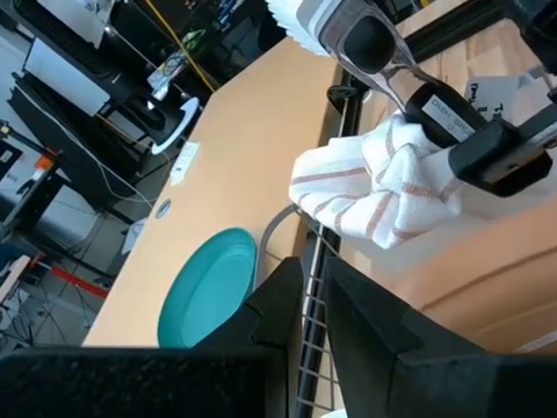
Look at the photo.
From where the picture was taken, the white striped cloth near <381, 187> is about 0.28 m away.
The nearer to the camera, of the point at <125, 81> and the point at <65, 295>, is the point at <125, 81>.
The point at <123, 240> sits 3.63 m from the camera.
The real-world distance between the point at <219, 329> and the white striped cloth near <381, 187> is approximately 0.23 m.
Relative to the camera, the point at <219, 329> sits at a depth of 0.07 m.
Looking through the camera, the point at <331, 164> is about 0.34 m away.
The point at <139, 110> is at a depth of 2.21 m.
